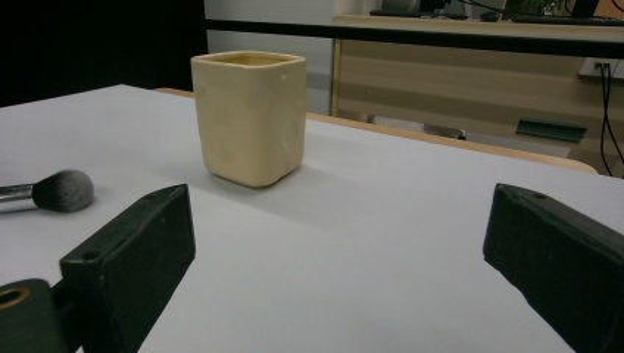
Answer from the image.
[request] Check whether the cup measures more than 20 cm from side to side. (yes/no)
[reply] no
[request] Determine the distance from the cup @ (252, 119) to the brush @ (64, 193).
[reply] 15.6 cm
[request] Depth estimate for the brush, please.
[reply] 24.6 cm
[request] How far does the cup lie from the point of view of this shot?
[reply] 25.5 cm
